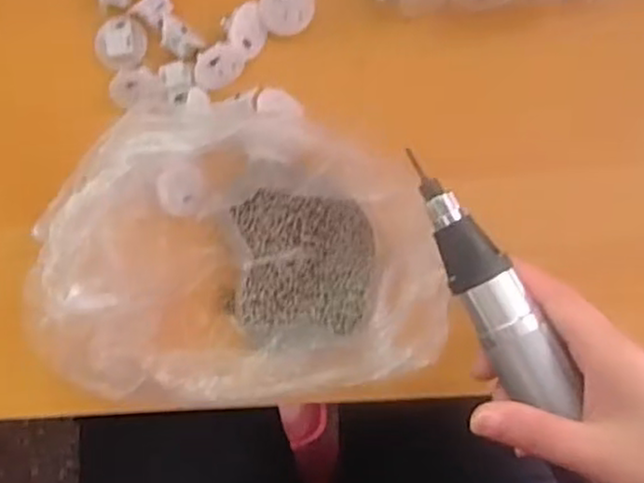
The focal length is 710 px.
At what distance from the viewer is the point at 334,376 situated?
0.418m

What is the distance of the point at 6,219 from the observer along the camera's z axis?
1.713 feet

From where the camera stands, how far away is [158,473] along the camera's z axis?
491 millimetres

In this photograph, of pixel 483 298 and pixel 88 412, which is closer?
pixel 483 298

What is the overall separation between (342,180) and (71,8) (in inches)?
11.39

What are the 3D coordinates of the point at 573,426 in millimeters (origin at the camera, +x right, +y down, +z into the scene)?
(106, 80, 320)

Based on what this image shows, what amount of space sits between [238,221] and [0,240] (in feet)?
0.710

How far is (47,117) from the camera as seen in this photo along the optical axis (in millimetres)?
541

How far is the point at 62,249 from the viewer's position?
37.5 centimetres

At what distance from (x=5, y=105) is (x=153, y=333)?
23.6cm

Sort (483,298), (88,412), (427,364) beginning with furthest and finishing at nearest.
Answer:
(88,412) → (427,364) → (483,298)

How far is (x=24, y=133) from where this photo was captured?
0.531 m

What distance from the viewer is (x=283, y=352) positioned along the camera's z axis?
1.347ft

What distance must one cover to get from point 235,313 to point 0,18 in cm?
30.2

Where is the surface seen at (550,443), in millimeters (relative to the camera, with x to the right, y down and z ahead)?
(95, 87, 317)

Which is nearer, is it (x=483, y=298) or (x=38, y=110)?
(x=483, y=298)

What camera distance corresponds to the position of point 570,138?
568mm

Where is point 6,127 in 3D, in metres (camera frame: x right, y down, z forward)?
(-0.243, -0.087, 0.522)

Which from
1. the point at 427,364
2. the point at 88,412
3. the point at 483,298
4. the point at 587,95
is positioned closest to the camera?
the point at 483,298

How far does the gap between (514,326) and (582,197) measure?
25.2cm

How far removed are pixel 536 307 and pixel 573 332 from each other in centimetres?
2.0

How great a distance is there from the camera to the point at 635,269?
535 millimetres
